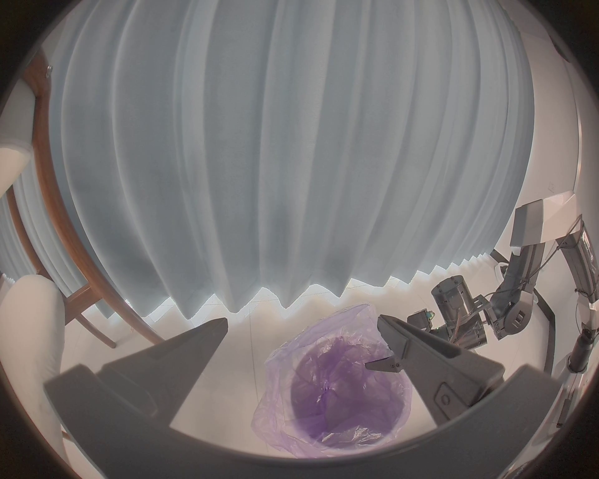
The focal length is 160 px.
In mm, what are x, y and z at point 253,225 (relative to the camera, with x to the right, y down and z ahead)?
(-125, -39, 425)

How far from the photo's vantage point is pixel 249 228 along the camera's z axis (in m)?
0.42

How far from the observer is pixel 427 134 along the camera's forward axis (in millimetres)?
350

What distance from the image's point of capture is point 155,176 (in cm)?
25.2

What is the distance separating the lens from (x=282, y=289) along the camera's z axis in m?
0.52

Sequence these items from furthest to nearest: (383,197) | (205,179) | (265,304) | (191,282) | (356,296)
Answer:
(356,296) > (265,304) > (191,282) > (383,197) > (205,179)

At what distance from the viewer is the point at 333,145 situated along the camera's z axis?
34.2 centimetres

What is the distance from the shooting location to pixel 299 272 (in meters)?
0.49

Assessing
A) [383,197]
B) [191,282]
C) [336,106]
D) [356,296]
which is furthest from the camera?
[356,296]

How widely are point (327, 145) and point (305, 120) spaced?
3.77 inches

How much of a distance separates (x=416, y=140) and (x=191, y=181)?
60.8 centimetres

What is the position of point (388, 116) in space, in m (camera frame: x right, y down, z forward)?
(0.210, -0.292, 0.292)

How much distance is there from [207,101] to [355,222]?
0.45 metres

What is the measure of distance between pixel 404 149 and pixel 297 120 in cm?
36.0

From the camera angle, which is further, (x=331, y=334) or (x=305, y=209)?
(x=305, y=209)

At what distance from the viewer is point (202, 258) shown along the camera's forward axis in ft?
1.48

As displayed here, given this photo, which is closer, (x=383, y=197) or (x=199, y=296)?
(x=383, y=197)

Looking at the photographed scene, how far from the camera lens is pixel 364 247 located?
47.3 centimetres

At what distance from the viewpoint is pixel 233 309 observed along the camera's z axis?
484 mm

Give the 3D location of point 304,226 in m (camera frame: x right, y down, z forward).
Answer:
(0.011, -0.030, 0.366)

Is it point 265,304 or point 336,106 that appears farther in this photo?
point 265,304

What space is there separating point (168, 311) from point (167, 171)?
518 millimetres

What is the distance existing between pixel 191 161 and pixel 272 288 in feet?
1.56
